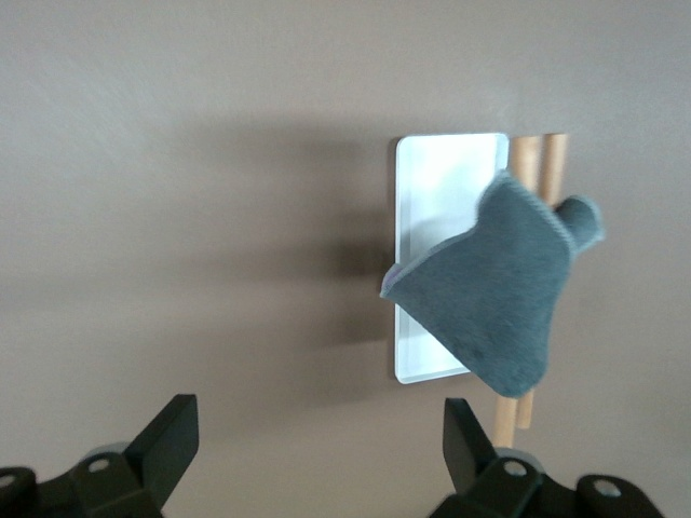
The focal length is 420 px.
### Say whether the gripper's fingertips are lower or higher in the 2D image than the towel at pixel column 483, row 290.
lower

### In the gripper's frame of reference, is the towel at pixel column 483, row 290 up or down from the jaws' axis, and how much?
0.034 meters up

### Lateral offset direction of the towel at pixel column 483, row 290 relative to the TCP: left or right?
right

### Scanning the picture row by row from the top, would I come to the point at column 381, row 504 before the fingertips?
no

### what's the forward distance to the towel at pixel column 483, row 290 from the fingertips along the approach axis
0.120 meters

